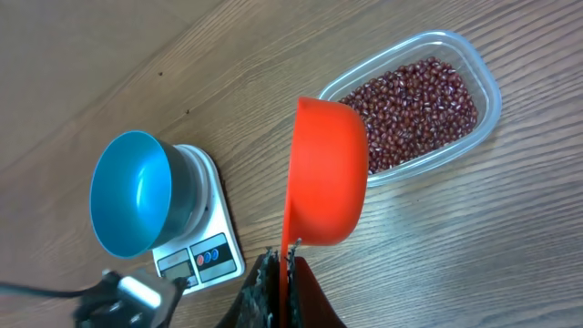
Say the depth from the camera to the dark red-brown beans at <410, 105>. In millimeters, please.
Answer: 295
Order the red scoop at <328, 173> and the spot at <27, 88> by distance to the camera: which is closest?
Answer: red scoop at <328, 173>
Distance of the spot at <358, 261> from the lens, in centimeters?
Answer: 34.3
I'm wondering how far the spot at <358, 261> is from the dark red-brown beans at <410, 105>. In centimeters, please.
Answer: 18.3
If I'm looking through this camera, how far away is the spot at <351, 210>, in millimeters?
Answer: 92
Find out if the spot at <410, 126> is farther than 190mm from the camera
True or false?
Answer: true
